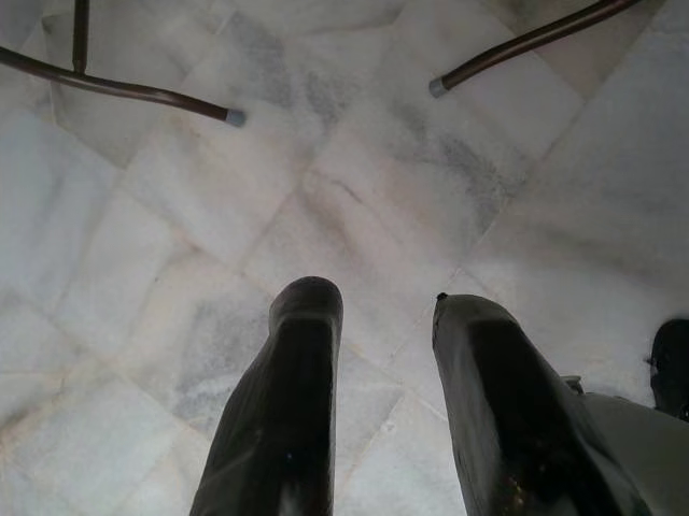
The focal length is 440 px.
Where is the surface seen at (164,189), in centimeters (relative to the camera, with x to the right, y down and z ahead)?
(-30.1, -11.2, 70.8)

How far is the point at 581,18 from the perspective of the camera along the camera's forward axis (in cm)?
47.6

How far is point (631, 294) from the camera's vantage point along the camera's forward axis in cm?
57.8

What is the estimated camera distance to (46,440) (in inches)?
27.83

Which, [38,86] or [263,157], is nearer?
[263,157]

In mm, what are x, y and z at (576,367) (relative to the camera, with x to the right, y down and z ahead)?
(307, 147, 582)

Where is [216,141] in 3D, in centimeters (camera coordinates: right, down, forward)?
(-21.2, -18.9, 69.9)

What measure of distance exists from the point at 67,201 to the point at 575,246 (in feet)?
2.671

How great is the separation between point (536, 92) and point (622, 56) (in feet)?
0.409

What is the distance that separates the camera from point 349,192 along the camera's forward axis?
0.658 metres

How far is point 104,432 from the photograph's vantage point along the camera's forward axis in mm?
691

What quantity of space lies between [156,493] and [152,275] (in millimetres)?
339

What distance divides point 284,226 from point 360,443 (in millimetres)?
339

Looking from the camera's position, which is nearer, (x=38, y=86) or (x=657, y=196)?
(x=657, y=196)

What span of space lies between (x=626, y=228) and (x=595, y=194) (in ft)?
0.199

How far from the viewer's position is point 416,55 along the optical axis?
657mm

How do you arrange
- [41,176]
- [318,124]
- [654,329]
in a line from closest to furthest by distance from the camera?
1. [654,329]
2. [318,124]
3. [41,176]

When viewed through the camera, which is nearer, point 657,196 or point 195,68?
point 657,196

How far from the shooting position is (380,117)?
25.95 inches

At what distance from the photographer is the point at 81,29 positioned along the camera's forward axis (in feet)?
2.038

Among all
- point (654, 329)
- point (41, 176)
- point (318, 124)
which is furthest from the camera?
point (41, 176)

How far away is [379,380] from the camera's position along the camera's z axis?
0.627 metres

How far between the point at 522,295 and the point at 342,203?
0.949ft
